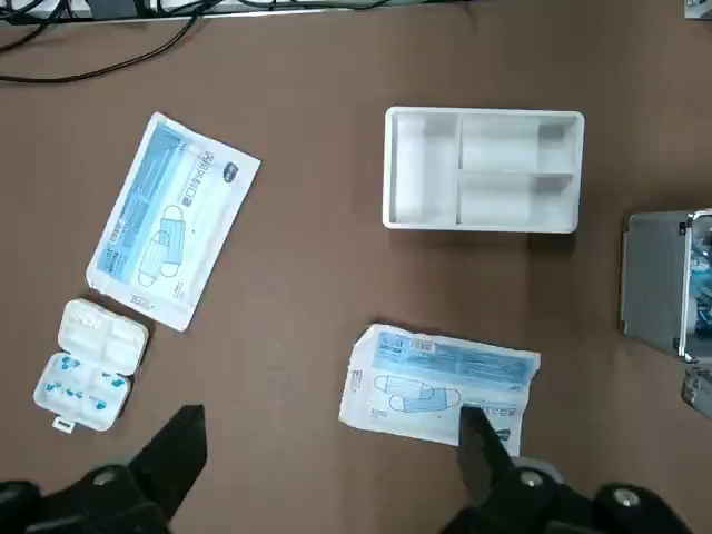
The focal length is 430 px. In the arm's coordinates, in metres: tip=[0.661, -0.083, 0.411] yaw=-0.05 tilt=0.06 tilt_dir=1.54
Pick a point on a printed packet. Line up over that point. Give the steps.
Printed packet: at (444, 383)
Spot straight below the gripper: (357, 289)
Offset right in the image ≈ 0.113 m
Offset up in the image ≈ -0.121 m
Image right, in the arm's axes = (cos(yaw), sin(yaw)) = (cos(-0.05), sin(-0.05)) = (0.999, -0.050)
Image up, in the arm's axes = (-sin(yaw), cos(yaw)) = (0.050, 0.999)
Move = offset right × image right + offset up × image up = 0.113 × (0.999, -0.050) + (-0.121) × (0.050, 0.999) = (0.107, -0.127) m
New position = tip + move = (0.661, -0.083) + (0.107, -0.127) = (0.768, -0.210) m
Distance to move = √(0.107² + (-0.127)²) = 0.166 m
Lined up already (within 0.02 m)? 0.166 ≥ 0.02, so no
